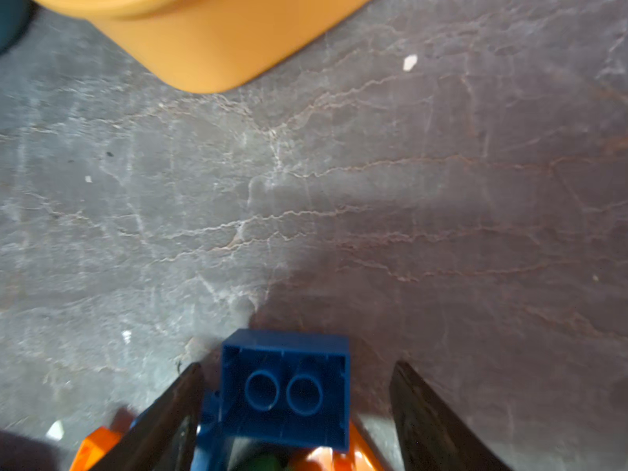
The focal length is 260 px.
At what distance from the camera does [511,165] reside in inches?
4.63

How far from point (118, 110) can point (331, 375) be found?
160mm

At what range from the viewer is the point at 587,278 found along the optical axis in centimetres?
11.4

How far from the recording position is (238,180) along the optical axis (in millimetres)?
126

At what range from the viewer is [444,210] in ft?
0.389

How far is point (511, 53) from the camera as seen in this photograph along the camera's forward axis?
0.120m

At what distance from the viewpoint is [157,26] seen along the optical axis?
7.3 centimetres

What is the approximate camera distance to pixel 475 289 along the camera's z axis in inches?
4.57

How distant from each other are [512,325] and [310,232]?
3.52 inches

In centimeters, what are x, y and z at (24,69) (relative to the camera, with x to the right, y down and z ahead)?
(-16.9, -9.1, 13.9)

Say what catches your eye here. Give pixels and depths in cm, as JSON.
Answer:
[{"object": "blue brick", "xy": [285, 391], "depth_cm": 10.0}]

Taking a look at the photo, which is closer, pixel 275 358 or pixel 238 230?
pixel 275 358

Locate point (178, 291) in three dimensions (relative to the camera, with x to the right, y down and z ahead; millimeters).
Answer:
(-67, 25, 125)

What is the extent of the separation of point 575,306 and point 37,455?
0.256 metres

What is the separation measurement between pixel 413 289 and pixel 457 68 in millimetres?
94

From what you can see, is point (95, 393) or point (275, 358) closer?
point (275, 358)

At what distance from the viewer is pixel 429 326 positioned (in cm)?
11.7
